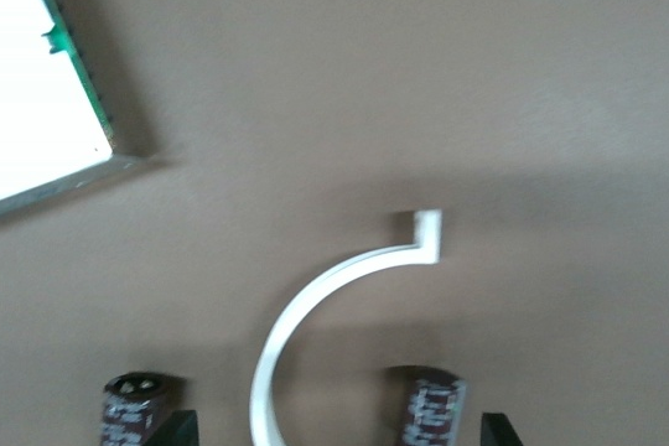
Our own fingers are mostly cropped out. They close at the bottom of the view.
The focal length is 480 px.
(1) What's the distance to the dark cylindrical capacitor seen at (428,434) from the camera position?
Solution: 23.9 cm
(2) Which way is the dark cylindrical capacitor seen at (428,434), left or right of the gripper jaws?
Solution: Right
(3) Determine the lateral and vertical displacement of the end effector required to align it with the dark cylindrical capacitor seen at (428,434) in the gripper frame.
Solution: 3.9 cm to the right and 3.3 cm down
